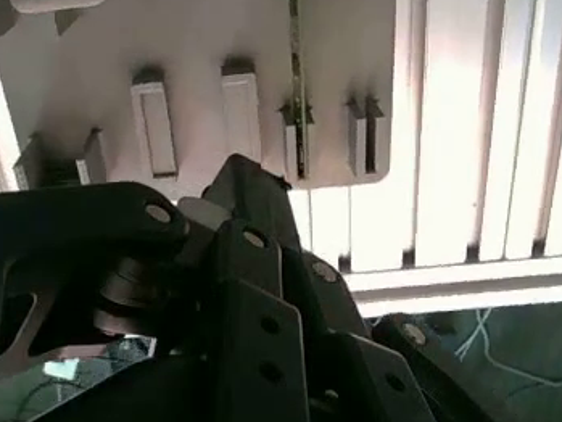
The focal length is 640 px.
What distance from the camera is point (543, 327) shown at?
1.530 metres

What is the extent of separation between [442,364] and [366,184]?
10.46 inches

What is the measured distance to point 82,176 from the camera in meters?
0.316

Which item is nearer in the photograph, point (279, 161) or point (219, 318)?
point (219, 318)

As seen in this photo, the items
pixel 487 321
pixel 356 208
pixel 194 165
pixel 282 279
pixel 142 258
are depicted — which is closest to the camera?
pixel 142 258

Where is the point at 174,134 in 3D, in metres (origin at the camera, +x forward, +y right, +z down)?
(0.347, -0.058, -0.042)

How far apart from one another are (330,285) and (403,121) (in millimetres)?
249

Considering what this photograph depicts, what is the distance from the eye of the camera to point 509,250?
0.412 metres

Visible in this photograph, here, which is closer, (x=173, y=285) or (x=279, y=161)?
(x=173, y=285)

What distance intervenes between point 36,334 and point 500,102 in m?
0.318

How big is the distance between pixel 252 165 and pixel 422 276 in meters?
0.269

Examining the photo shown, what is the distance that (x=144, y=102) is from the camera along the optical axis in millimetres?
329

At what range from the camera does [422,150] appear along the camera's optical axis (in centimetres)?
37.5

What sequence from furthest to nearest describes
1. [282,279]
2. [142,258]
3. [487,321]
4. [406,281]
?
[487,321]
[406,281]
[282,279]
[142,258]

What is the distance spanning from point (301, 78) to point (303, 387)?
264 millimetres

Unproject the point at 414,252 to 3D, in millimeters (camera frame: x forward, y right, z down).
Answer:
(409, 82, 26)

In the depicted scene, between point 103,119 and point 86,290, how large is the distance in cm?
25.2

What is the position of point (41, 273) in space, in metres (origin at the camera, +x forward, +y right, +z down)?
(0.093, -0.036, 0.009)

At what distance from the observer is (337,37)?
33.2cm

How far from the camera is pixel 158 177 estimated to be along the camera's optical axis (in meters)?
0.348

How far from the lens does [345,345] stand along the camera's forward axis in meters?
0.105

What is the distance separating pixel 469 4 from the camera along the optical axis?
0.338 meters

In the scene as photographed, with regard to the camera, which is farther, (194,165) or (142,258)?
(194,165)
